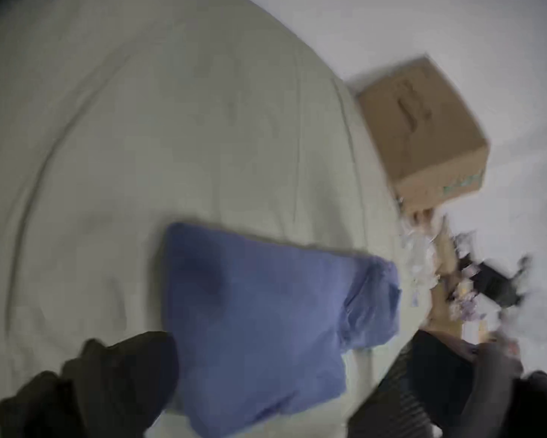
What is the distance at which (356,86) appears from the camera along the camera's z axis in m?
0.99

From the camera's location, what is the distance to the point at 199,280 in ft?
0.48

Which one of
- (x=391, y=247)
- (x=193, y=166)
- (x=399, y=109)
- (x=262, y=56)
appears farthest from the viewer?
(x=399, y=109)

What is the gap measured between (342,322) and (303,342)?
0.309 ft

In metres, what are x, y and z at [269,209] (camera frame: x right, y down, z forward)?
(-0.005, -0.010, 0.233)

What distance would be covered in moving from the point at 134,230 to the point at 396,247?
27.09 inches

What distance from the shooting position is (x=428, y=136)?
72.3 cm

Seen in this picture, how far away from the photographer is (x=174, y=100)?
0.604ft

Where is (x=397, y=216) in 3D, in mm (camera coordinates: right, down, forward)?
(480, -15, 735)

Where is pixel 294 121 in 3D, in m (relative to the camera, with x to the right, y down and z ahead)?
(0.033, -0.168, 0.344)

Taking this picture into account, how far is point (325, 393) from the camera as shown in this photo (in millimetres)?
193

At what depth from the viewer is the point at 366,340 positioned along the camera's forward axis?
0.28 meters

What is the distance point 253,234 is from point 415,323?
790 millimetres

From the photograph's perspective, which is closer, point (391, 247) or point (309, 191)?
point (309, 191)

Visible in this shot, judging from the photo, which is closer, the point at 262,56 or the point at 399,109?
the point at 262,56

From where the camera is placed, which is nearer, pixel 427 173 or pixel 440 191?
pixel 427 173

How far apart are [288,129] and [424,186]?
85.7cm

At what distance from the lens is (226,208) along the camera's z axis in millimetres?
193

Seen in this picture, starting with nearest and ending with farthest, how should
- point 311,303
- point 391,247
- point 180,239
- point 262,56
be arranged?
point 180,239
point 311,303
point 262,56
point 391,247

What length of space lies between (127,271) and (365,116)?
1182mm

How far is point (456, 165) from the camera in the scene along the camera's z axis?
2.153ft

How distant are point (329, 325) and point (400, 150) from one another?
34.96 inches

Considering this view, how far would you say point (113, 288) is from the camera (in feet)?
0.35
